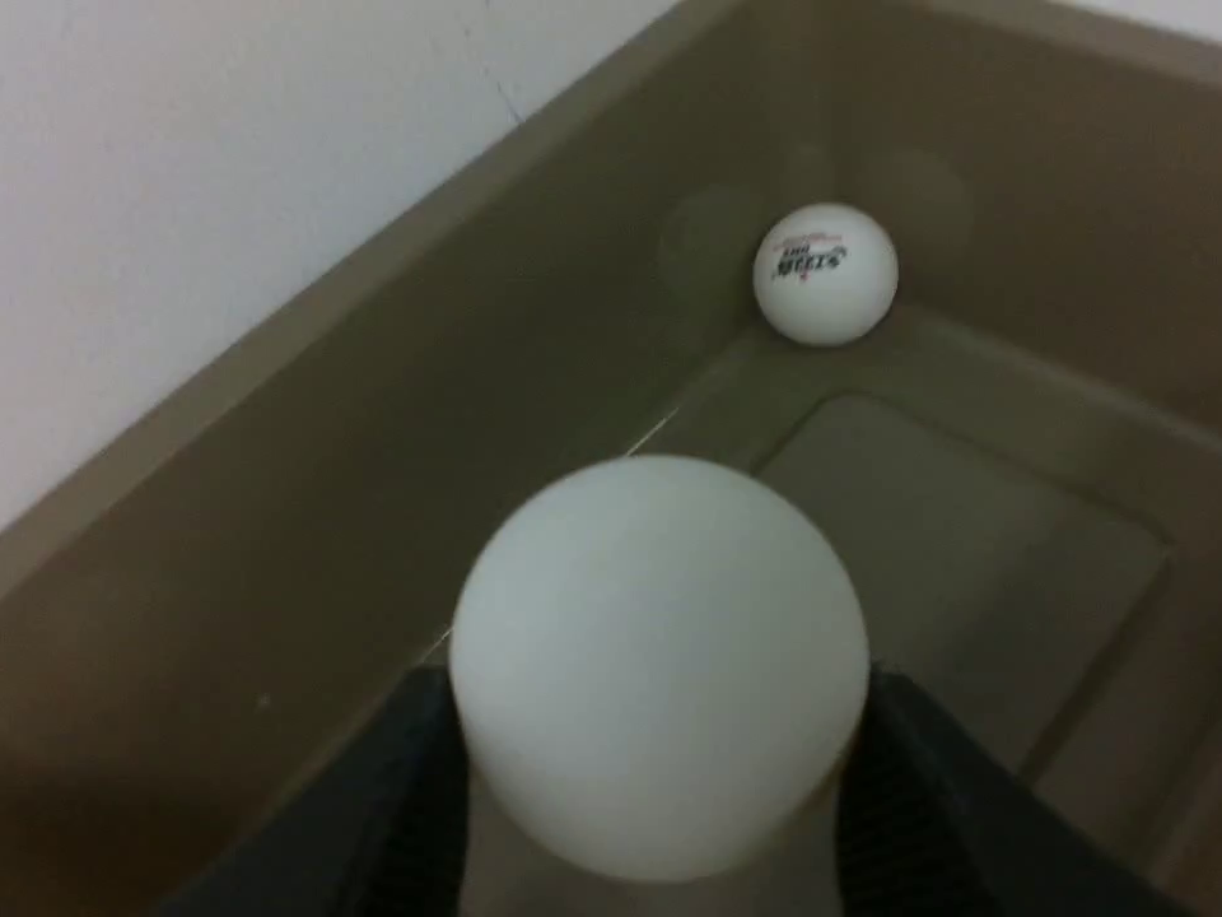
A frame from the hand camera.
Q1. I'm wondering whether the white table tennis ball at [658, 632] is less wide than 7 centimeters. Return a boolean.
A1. true

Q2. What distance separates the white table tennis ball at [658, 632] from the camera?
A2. 102 millimeters

